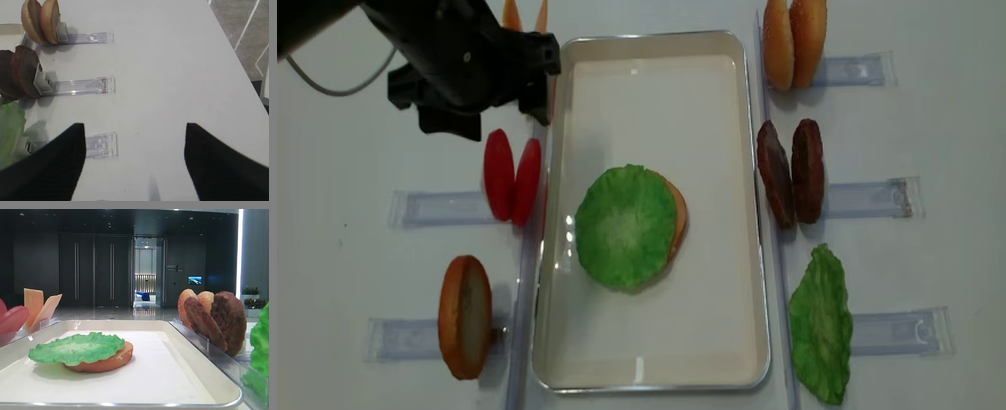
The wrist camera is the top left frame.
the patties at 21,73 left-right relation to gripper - Left
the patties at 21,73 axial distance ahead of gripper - 0.177 m
